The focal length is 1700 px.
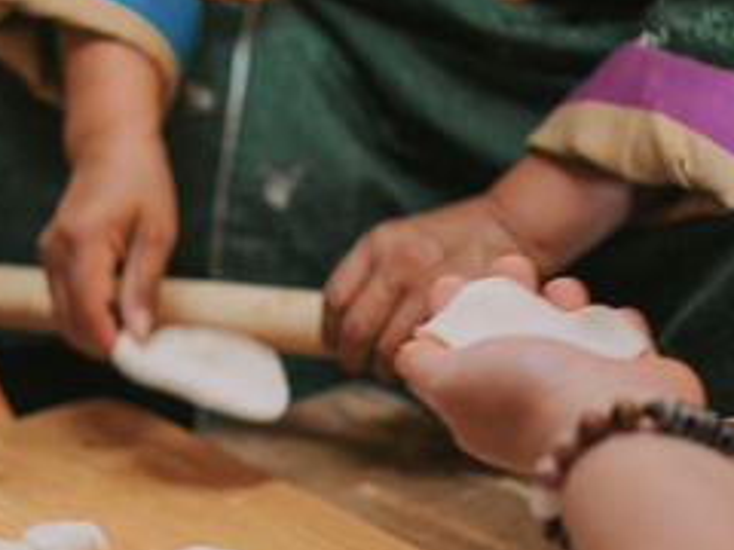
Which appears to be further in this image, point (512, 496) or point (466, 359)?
point (512, 496)

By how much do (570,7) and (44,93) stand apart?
54 centimetres

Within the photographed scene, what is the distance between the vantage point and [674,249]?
167 centimetres

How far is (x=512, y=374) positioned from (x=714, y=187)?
731 mm

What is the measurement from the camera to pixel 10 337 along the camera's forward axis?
1.78 metres

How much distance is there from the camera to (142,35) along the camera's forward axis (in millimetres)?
1637

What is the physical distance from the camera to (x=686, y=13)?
1.57 meters

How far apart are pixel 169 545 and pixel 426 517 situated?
0.31 metres

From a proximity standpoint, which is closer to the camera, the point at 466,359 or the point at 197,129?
the point at 466,359

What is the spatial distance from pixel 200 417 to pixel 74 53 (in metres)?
0.38

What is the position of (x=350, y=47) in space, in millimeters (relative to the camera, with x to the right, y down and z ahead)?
(-20, -233, 1791)

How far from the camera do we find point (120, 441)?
1454 millimetres

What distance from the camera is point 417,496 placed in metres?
1.56

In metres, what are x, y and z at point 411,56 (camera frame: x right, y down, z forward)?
(0.04, -0.22, 1.78)

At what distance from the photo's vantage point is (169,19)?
168cm

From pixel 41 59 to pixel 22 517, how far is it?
0.56 metres

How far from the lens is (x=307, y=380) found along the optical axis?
1.74 metres

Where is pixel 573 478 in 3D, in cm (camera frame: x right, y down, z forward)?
(8, 9, 72)

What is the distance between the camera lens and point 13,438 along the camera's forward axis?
1446 mm

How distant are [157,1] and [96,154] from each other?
0.18 metres
